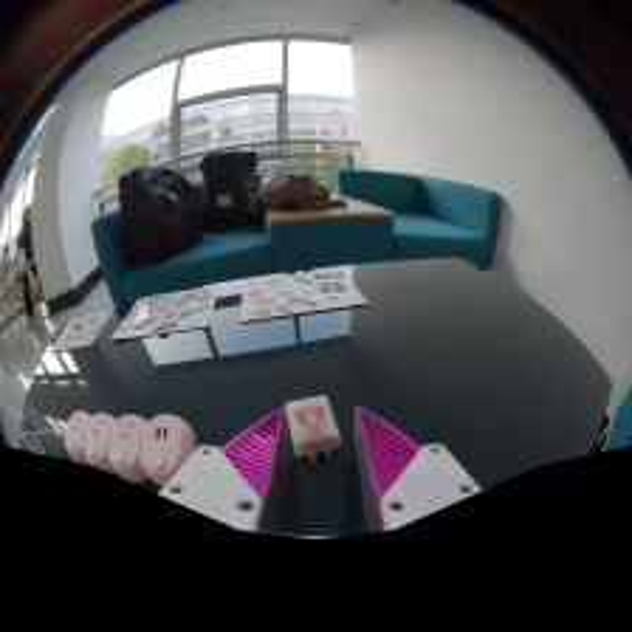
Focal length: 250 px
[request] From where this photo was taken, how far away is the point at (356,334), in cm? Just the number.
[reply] 34.2
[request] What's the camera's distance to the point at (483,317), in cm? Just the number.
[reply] 36.5
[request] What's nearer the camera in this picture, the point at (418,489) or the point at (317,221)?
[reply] point at (418,489)
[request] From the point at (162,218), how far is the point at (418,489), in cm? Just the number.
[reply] 95.7
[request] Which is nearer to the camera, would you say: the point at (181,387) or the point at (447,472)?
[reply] point at (447,472)
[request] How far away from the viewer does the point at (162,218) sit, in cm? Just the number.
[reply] 70.2
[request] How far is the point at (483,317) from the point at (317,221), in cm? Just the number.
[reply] 60.1
